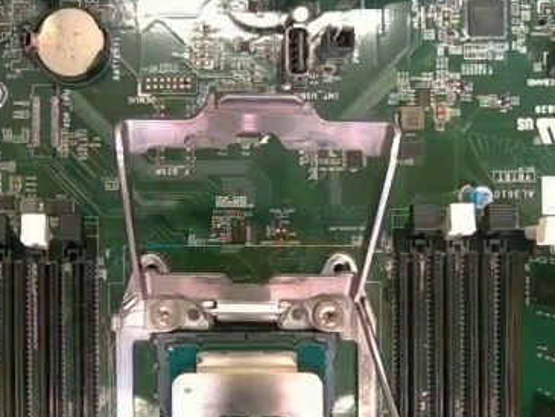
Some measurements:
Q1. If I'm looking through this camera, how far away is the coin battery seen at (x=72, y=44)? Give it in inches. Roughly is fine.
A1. ~7 inches

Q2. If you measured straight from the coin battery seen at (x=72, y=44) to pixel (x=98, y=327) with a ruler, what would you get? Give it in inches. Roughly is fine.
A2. ~3 inches

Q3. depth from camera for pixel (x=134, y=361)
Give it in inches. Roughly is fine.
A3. ~7 inches

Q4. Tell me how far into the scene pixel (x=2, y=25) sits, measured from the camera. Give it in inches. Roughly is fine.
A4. ~7 inches

